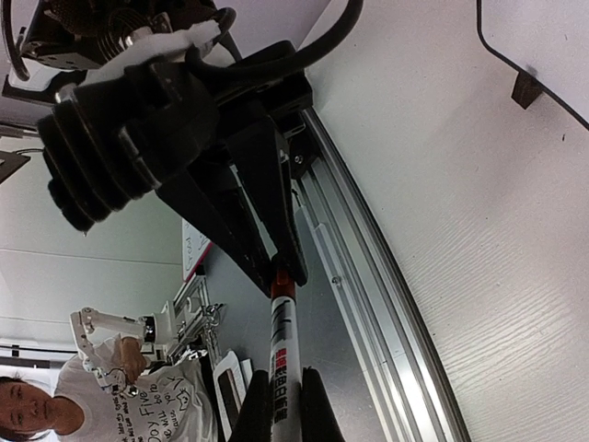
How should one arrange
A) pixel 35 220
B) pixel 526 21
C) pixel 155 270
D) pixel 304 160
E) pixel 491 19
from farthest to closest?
pixel 155 270, pixel 35 220, pixel 304 160, pixel 491 19, pixel 526 21

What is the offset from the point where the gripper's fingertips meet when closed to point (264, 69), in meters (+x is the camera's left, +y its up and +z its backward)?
(0.011, 0.111, -0.020)

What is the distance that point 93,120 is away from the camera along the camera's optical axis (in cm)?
4.8

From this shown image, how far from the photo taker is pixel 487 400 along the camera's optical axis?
230 millimetres

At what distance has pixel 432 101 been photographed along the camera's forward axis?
0.323 m

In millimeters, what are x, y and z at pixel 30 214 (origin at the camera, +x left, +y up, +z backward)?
(1314, 40, -1255)

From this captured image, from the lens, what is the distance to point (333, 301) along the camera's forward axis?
1.368ft

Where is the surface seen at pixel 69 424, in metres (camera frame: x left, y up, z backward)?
(0.613, -0.570, -0.615)

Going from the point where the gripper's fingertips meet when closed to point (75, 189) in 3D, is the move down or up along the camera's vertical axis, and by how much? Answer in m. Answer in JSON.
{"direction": "up", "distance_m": 0.057}

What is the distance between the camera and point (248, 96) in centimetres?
12.4

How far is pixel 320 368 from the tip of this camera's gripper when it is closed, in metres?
0.366

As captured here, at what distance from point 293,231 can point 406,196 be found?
0.785 ft

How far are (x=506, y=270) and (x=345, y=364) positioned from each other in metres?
0.235

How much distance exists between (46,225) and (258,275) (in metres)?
1.723

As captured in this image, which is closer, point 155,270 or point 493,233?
point 493,233

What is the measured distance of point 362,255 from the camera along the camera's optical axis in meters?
0.382

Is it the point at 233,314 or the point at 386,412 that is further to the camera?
the point at 233,314

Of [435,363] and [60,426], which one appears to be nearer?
[435,363]

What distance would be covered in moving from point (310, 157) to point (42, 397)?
896 millimetres

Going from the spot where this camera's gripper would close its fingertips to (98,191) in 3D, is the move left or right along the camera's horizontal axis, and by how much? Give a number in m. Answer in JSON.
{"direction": "left", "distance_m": 0.037}

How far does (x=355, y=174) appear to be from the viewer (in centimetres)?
42.0

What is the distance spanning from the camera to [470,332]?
26.1 centimetres

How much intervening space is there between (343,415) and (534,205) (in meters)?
0.339

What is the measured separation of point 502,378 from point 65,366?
1127 millimetres

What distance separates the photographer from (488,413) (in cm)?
22.5

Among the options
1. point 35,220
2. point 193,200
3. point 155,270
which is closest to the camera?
point 193,200

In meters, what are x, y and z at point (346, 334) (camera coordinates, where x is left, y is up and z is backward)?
(-0.076, -0.146, -0.389)
